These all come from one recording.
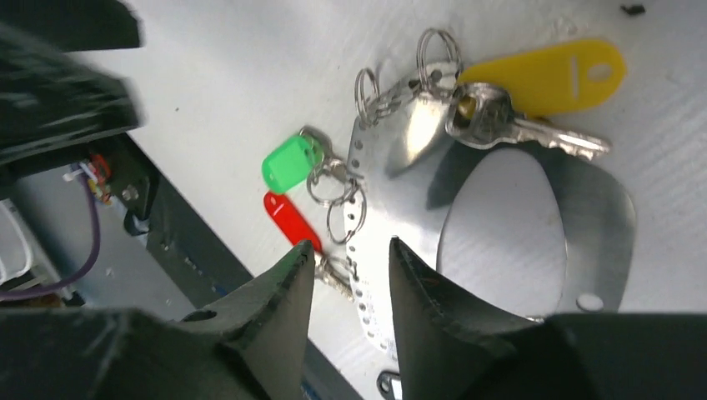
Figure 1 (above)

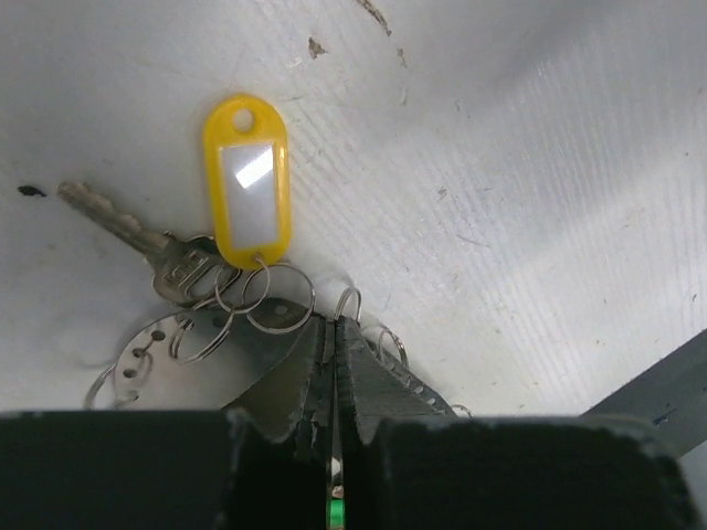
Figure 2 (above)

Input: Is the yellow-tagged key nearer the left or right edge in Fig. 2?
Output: left
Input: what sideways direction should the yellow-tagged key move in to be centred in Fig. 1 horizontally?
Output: left
